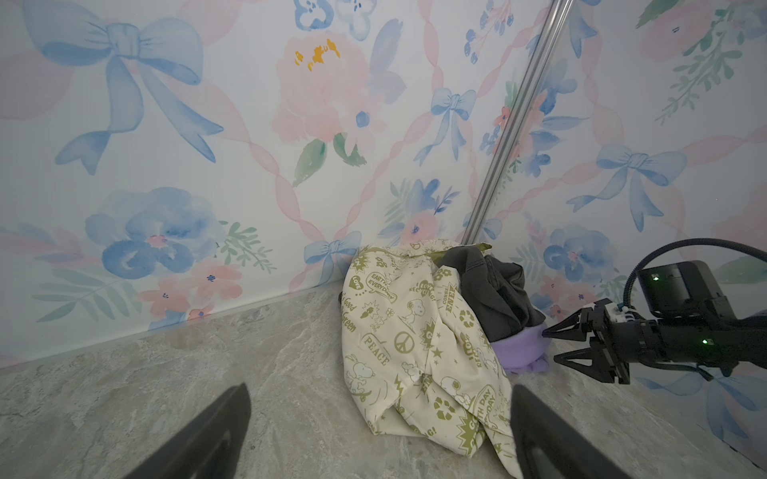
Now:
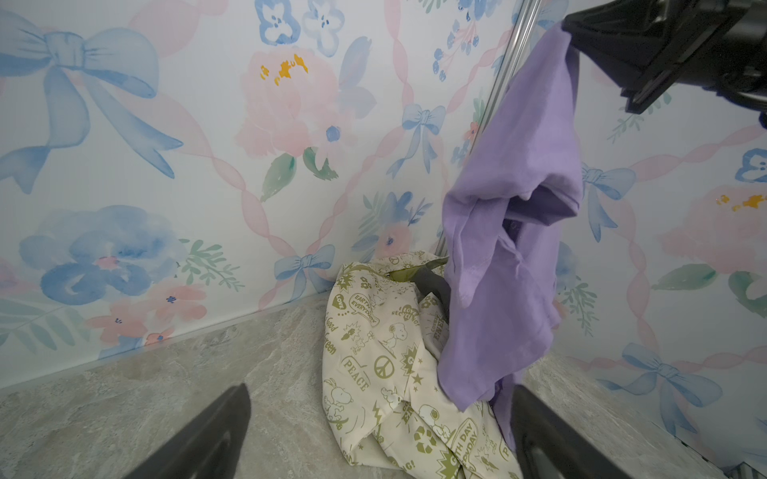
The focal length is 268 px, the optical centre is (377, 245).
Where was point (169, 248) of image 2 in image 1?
[210, 229]
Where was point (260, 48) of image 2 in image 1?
[295, 34]
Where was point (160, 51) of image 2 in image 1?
[204, 39]
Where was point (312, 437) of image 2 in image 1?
[341, 412]
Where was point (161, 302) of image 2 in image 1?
[202, 280]
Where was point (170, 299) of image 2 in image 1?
[210, 278]
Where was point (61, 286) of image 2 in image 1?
[118, 261]
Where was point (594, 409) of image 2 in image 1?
[630, 406]
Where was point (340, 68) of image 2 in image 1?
[370, 52]
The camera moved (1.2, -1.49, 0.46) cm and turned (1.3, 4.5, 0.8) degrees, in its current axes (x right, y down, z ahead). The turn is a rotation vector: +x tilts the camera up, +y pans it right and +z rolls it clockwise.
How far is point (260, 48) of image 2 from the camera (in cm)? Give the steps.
Match in image 1: (295, 34)
Lens distortion: small, but non-square pixels can throw off triangulation
Estimated depth ≈ 37.0 cm
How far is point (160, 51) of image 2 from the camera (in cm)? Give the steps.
Match in image 1: (204, 39)
Lens distortion: small, but non-square pixels can throw off triangulation
Estimated depth ≈ 31.0 cm
